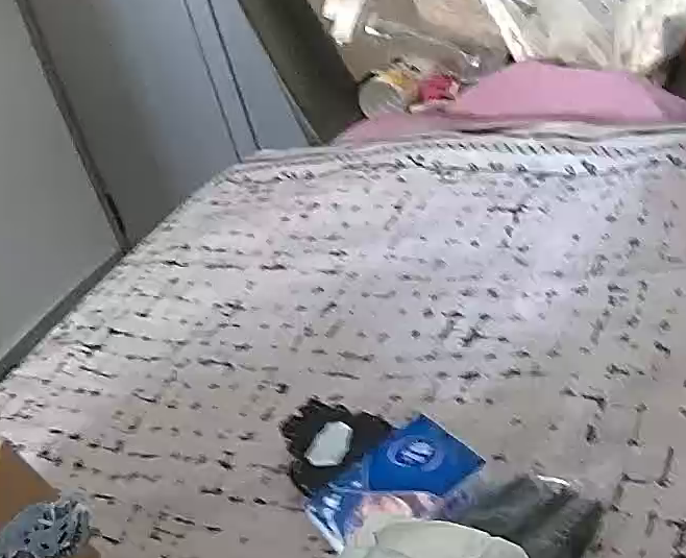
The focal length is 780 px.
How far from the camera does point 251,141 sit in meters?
1.536

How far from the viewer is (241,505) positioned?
396 millimetres

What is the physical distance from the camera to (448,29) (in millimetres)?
926

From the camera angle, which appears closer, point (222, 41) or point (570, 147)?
point (570, 147)

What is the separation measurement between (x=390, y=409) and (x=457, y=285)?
5.05 inches

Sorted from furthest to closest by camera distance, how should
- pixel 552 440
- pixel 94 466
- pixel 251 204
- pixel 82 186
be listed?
pixel 82 186 > pixel 251 204 > pixel 94 466 > pixel 552 440

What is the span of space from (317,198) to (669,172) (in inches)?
11.56

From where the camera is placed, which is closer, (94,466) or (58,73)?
(94,466)

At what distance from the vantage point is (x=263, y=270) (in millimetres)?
608

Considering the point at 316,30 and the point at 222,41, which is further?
the point at 222,41

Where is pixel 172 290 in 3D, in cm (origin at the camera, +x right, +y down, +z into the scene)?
(-13.9, 0.6, 62.8)

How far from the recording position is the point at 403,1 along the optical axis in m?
0.937

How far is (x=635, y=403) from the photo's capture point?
13.94 inches

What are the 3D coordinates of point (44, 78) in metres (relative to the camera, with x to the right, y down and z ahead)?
(-0.684, -0.483, 1.667)

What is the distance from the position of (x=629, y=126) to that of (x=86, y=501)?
52.4 centimetres

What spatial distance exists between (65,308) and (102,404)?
4.202 feet

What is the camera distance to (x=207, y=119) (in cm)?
155.2

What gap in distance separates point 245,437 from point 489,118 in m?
0.453

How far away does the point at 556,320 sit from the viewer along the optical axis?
0.442m

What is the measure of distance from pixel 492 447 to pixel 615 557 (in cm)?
8.7

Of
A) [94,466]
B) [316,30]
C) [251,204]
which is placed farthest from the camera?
[316,30]

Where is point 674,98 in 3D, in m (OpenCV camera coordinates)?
(0.321, -0.193, 0.717)

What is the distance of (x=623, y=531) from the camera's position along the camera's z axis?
295 millimetres
